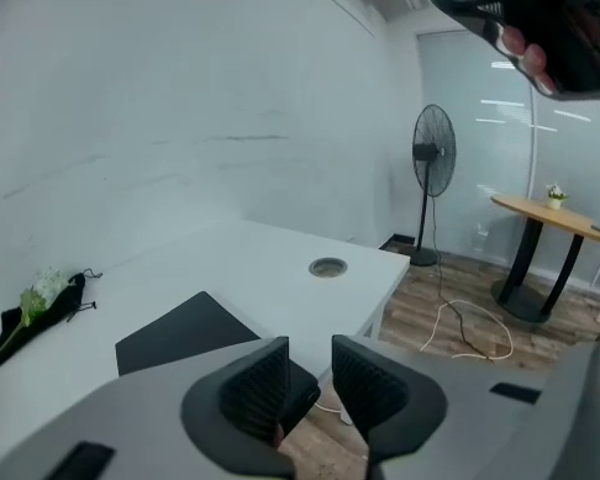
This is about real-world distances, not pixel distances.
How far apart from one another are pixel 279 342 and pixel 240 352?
23 millimetres

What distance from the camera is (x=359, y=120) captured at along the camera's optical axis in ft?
3.704

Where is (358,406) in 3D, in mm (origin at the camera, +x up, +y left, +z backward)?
(-88, -30, -74)

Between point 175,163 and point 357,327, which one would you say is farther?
point 175,163

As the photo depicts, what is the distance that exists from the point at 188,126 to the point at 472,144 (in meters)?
2.120

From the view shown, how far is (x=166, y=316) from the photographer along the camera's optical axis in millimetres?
218

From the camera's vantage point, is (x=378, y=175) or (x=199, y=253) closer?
(x=199, y=253)

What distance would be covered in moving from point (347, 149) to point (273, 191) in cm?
62.9

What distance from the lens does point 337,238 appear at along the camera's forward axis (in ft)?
3.914

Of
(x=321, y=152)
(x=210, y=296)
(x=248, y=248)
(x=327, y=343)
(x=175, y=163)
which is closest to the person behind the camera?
(x=327, y=343)

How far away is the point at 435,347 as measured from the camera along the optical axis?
0.820m

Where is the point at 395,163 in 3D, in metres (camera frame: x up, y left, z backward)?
(0.791, -0.966, -1.698)

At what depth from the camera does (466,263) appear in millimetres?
1520

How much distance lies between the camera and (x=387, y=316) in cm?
110.0

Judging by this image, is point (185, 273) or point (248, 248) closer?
point (185, 273)

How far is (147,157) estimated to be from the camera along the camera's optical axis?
1.428 feet

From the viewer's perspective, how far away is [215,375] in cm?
6.2

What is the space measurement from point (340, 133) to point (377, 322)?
105.2 cm

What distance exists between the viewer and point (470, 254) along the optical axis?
1.540 m

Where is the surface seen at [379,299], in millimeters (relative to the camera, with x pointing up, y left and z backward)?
(-79, -106, -229)

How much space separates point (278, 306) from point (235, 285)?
96 millimetres

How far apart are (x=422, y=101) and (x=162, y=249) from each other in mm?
2289

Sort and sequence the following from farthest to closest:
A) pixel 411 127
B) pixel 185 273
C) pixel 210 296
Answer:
1. pixel 411 127
2. pixel 185 273
3. pixel 210 296
